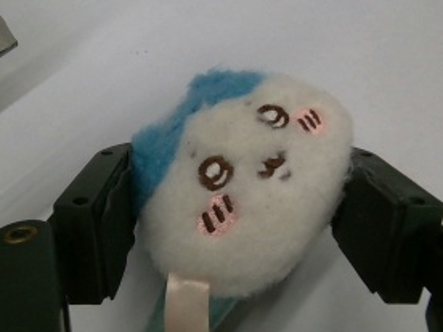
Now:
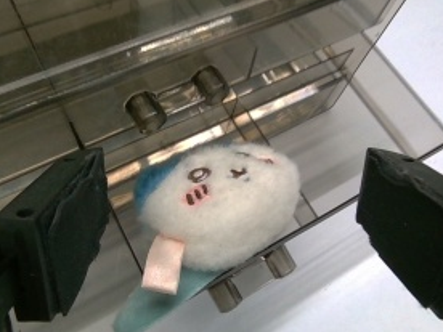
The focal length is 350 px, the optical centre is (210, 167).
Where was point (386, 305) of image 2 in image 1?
hidden
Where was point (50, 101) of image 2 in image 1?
out of view
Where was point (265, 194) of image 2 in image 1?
moved
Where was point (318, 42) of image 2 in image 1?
out of view
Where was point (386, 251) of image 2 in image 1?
on the gripper
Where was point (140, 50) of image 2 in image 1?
out of view
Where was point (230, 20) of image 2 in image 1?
out of view
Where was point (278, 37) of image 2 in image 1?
out of view
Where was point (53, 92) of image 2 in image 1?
out of view
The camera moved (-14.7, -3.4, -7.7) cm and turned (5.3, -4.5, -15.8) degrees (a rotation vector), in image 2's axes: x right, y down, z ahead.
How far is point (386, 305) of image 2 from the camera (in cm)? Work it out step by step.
In image 1: hidden, so can't triangulate
Estimated depth: about 18.0 cm
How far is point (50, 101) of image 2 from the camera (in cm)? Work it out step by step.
In image 1: out of view, so can't triangulate
Estimated depth: about 10.0 cm
